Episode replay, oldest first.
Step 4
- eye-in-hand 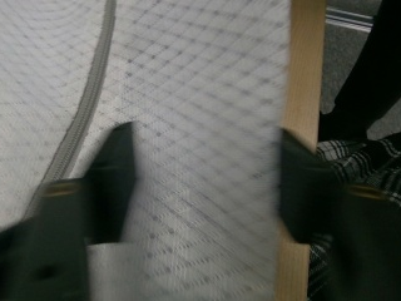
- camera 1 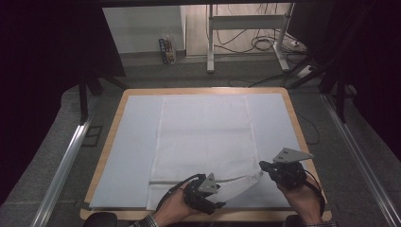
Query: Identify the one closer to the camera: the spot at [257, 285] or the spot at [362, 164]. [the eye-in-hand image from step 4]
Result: the spot at [257, 285]
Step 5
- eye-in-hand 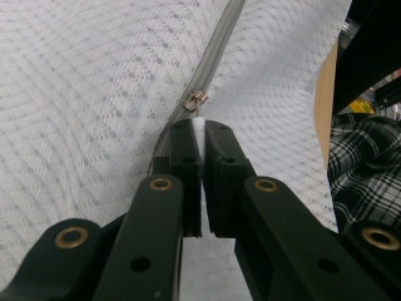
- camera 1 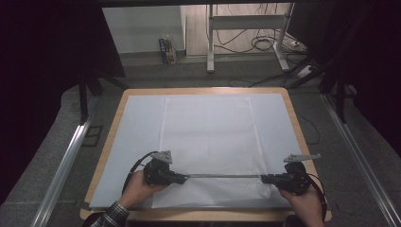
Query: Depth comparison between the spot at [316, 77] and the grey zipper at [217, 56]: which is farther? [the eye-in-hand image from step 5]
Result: the spot at [316, 77]
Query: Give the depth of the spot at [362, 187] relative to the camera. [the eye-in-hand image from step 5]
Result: 26.2 centimeters
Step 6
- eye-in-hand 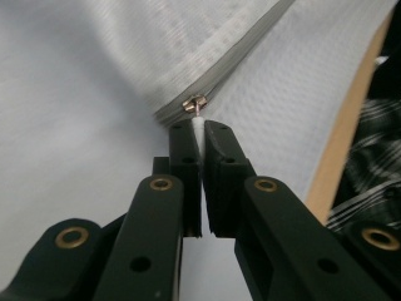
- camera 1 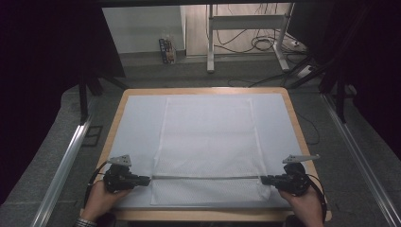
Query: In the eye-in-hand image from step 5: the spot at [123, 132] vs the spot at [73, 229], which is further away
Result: the spot at [123, 132]
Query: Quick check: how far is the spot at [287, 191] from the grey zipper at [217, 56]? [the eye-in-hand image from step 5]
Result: 9.5 centimeters
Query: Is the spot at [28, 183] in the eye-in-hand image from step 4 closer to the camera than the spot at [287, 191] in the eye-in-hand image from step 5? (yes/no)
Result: no
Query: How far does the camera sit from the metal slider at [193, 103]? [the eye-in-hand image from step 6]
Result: 13.4 centimeters
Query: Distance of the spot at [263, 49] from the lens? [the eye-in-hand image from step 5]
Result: 17.3 centimeters
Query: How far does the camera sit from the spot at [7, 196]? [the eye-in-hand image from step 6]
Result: 9.9 centimeters
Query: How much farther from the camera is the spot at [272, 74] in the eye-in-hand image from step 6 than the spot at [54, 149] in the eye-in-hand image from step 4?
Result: 6.7 centimeters
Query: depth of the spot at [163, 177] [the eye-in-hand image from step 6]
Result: 7.9 centimeters
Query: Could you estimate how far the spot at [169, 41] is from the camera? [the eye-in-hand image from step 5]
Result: 11.9 centimeters
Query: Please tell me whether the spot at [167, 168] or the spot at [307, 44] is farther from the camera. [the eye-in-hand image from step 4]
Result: the spot at [307, 44]
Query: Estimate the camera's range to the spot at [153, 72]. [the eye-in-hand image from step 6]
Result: 14.1 centimeters
